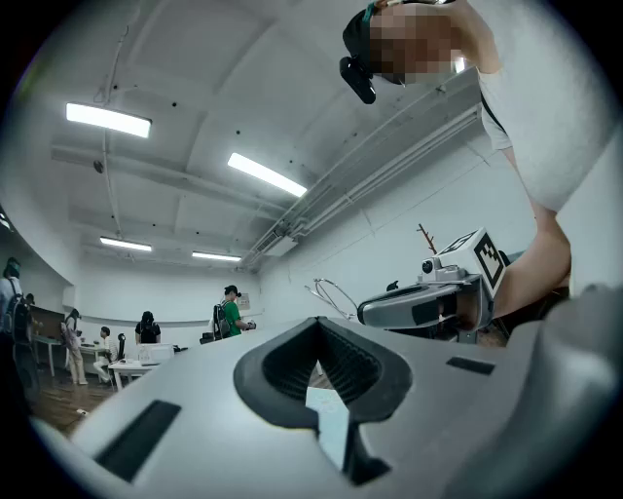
Question: Report the depth value at pixel (206, 253). In m, please. Digits only.
Answer: 3.0

Question: What's the distance to pixel (340, 230) from the camera position in m? Digits only.
Answer: 3.3

Question: Next: pixel (389, 241) or pixel (257, 268), which is closer to the camera?
Answer: pixel (389, 241)

Question: Compute the depth of pixel (431, 294) in camera coordinates. In m, please. Digits only.
Answer: 0.1

Question: what's the real distance pixel (256, 201) to pixel (257, 268)
In m, please. Digits only.
Answer: 3.1

Question: What's the depth of pixel (364, 119) in this frame in m? Digits only.
Answer: 2.1

